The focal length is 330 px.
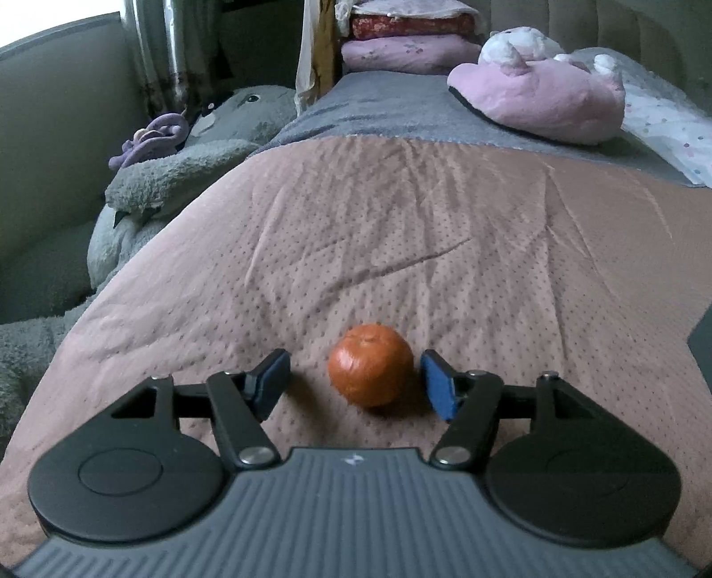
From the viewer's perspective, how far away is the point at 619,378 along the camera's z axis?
0.468 feet

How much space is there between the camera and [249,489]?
0.051m

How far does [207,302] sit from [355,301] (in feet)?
0.304

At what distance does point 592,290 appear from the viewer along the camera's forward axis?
0.633 ft

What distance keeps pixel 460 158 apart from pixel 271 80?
4.872 feet

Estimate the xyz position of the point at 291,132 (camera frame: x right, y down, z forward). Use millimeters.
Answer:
(-99, -228, 475)

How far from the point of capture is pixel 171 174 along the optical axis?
57.5 centimetres

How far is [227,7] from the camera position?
3.692ft

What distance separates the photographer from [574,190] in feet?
0.955

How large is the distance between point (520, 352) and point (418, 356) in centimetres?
5.9

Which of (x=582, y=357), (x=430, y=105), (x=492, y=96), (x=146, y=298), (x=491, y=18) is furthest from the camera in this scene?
(x=491, y=18)

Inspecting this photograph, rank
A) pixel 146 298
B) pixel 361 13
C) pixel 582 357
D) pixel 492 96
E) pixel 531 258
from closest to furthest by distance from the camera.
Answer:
pixel 582 357 < pixel 146 298 < pixel 531 258 < pixel 492 96 < pixel 361 13

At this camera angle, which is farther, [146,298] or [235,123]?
[235,123]

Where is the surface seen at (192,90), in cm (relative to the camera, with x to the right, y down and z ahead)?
(-60.6, -70.0, 97.7)

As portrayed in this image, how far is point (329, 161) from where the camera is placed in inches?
13.04

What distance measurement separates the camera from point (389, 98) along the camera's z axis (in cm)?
61.0

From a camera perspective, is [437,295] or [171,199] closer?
[437,295]

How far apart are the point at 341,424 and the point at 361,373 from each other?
2.8cm

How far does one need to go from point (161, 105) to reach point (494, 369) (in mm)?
1366

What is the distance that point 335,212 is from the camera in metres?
0.262

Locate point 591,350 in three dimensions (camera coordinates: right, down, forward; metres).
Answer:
(0.141, 0.043, 0.159)

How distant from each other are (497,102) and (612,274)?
13.66 inches

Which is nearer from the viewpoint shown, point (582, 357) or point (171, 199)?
point (582, 357)
